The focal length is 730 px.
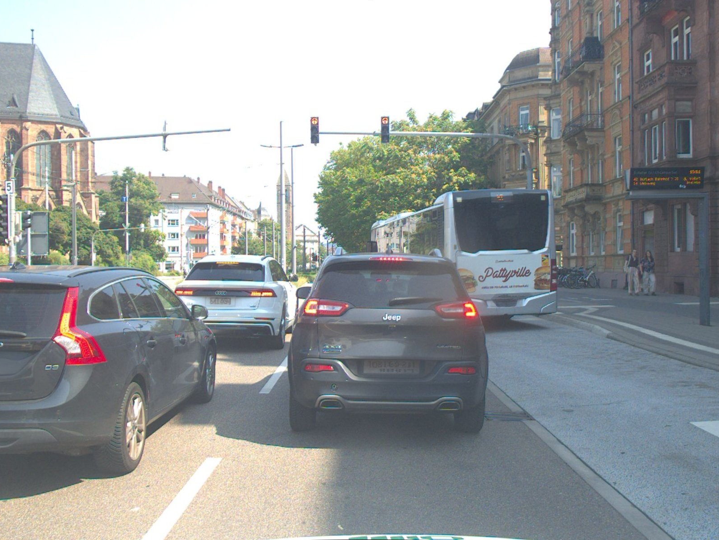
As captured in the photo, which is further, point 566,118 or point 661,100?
point 566,118

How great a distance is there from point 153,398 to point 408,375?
213cm

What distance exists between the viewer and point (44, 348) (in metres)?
4.67

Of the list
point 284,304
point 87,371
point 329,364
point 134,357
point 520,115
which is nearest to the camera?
point 87,371

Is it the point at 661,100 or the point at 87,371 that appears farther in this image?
the point at 661,100

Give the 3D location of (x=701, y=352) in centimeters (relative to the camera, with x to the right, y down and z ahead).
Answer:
(524, 121, 1107)

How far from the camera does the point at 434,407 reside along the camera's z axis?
610cm

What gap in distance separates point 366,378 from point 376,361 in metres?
0.17

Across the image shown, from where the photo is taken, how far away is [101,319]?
4957 mm

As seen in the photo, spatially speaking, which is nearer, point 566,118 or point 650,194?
point 650,194

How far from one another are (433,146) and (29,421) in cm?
7274

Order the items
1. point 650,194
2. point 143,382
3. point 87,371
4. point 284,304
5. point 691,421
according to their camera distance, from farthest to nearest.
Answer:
1. point 650,194
2. point 284,304
3. point 691,421
4. point 143,382
5. point 87,371

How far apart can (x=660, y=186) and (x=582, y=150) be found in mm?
27879

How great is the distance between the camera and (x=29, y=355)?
4.67 m

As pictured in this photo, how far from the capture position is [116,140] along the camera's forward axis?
2319 centimetres

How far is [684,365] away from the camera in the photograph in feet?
33.8

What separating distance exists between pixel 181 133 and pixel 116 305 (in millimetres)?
18855

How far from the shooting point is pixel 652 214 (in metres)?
33.6

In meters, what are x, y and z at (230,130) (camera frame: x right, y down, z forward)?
(-4.11, -4.23, 23.13)

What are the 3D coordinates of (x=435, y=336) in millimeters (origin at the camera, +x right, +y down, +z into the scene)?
(640, 537, 6106)

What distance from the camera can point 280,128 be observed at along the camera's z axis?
44765 mm

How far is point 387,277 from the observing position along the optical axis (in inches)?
245

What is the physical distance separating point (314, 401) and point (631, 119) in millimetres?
33004
